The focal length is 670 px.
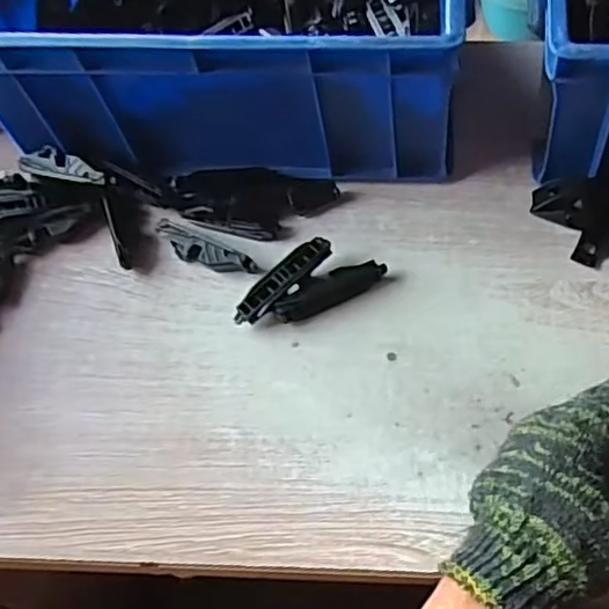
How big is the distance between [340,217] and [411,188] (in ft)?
0.196

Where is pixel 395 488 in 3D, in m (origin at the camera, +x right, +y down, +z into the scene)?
(0.055, 0.111, 0.397)

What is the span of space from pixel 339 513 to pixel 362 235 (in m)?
0.208

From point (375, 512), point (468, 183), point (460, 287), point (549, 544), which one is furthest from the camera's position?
point (468, 183)

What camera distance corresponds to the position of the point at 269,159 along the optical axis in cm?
52.7

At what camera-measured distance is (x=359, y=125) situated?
48.4 cm

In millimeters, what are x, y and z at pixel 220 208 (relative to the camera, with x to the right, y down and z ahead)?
(-58, -69, 521)

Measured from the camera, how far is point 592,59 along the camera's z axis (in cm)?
39.4

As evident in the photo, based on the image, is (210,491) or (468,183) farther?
(468,183)

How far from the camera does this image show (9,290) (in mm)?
522

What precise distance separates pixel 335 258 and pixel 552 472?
0.238 meters

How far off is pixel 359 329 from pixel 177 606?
0.744 metres

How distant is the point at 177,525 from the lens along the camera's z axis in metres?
0.406

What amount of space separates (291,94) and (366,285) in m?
0.135

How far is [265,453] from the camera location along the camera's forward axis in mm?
423

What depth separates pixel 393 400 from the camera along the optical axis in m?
0.430

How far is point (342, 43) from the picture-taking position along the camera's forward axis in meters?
0.428

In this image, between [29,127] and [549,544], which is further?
[29,127]

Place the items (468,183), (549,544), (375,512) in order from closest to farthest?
(549,544) → (375,512) → (468,183)

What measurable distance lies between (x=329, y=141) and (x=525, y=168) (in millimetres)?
152

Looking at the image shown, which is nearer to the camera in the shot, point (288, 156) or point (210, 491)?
point (210, 491)

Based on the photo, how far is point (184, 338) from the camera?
480 mm

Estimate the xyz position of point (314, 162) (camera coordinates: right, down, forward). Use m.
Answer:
(0.011, -0.105, 0.521)
